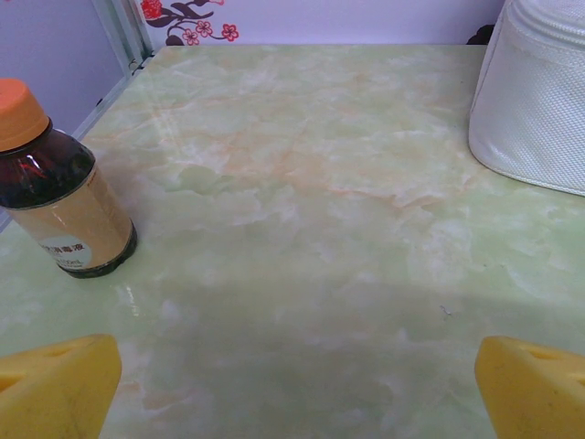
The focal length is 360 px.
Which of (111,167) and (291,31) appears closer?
(111,167)

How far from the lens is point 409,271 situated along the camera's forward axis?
0.188 m

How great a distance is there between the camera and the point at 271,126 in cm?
28.3

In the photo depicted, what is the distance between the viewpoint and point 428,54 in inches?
13.65

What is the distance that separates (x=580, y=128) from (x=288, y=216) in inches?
6.47

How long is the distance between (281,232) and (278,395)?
3.52 inches

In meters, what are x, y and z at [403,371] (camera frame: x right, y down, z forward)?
(0.048, 0.066, 0.155)

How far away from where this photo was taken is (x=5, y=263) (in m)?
0.210

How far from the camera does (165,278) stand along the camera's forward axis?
196mm

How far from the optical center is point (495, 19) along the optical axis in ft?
1.192

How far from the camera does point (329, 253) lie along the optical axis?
19.9cm

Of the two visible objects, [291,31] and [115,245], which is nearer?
[115,245]

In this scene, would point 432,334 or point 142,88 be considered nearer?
point 432,334

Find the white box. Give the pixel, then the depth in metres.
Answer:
(539, 101), 0.190 metres

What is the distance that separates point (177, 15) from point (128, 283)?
351 millimetres

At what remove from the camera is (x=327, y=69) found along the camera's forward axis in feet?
1.108

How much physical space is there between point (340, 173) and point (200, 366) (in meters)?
0.146

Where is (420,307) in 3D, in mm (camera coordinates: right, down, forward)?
(62, 43, 174)
